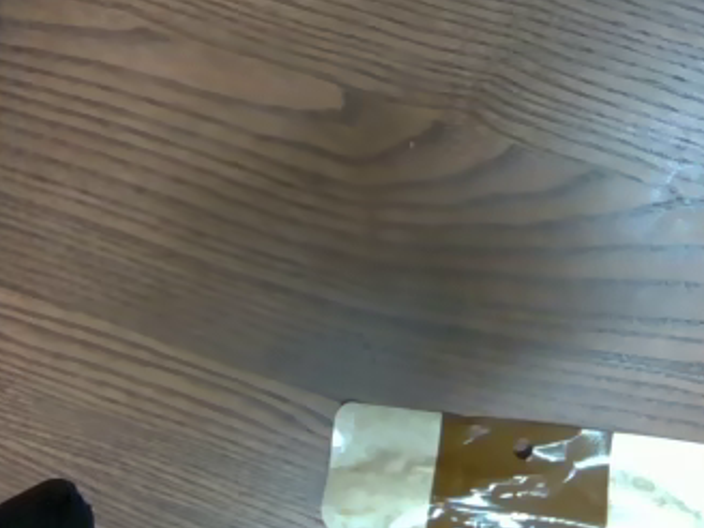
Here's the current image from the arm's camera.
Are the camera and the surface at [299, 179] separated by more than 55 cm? nope
